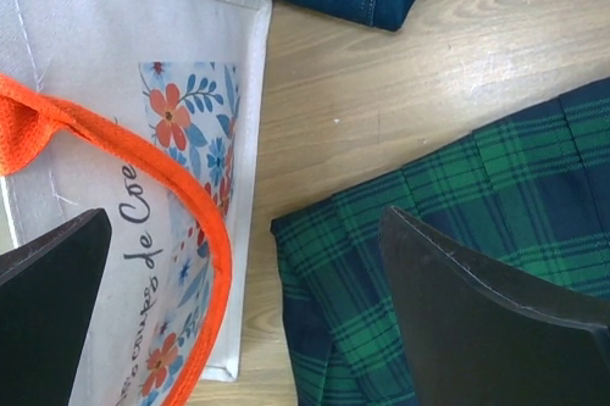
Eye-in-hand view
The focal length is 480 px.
**Depth reading at the plaid cloth located at x=502, y=192? In inches, please. No need to be exact. Write numbers in words.**
thirteen inches

**For alignment with the plaid cloth located at x=502, y=192, what lateral step should the arm take? In inches, please. No need to be exact. Write numbers in words.**
right: seven inches

